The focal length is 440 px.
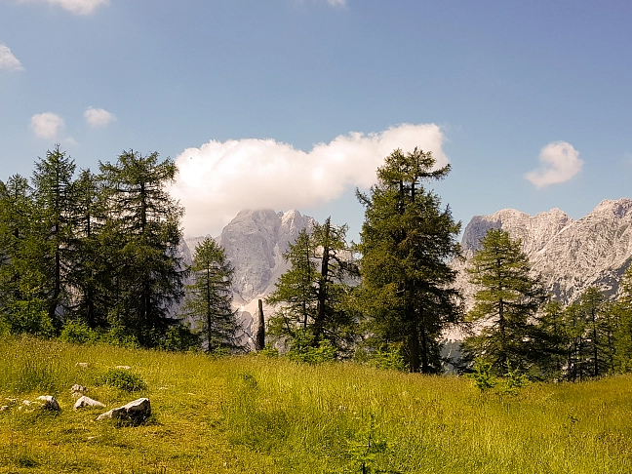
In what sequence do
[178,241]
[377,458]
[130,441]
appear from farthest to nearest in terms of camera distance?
[178,241] → [130,441] → [377,458]

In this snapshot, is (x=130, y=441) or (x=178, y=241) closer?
(x=130, y=441)

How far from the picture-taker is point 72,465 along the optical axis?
17.0 ft

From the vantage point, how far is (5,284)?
94.7 ft

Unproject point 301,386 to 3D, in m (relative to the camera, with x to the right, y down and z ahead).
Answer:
(-0.28, 3.59, 10.45)

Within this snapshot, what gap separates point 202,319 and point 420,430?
33668mm

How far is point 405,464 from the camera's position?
658 centimetres

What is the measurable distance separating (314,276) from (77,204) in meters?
15.3

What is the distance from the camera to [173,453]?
19.8 ft

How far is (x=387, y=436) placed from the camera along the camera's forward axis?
757 cm

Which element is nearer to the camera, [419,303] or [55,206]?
[419,303]

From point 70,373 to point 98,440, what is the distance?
324 cm

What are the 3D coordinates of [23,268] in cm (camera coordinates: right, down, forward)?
(-1623, 195, 2759)

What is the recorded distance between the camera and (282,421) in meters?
7.89

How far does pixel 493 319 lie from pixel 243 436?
2975cm

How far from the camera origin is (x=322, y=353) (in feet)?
59.5

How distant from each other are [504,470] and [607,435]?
3.74 meters

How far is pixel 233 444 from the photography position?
6838 millimetres

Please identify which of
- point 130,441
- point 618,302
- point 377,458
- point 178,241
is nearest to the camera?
point 377,458

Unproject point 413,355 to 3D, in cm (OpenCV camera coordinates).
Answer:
(547, 664, 2366)

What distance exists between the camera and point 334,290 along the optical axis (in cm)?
3010

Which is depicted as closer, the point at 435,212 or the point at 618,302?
the point at 435,212

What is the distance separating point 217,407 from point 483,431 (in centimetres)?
533
